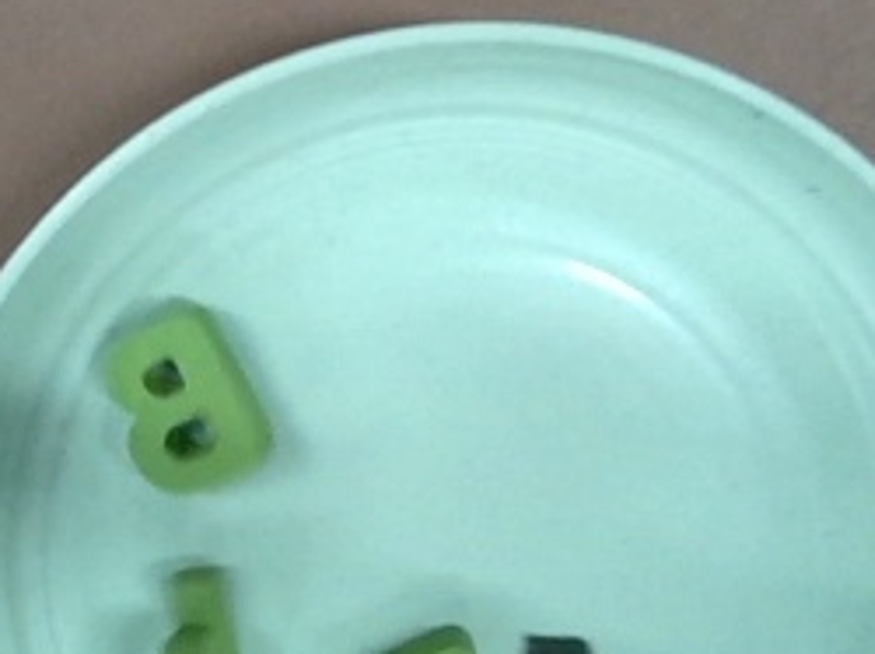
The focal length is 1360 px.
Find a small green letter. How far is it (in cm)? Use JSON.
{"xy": [173, 375], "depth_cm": 24.4}
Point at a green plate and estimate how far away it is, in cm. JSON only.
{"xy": [617, 361], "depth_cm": 24.8}
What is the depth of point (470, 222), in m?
0.243
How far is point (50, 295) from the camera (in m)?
0.232
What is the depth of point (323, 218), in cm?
24.2
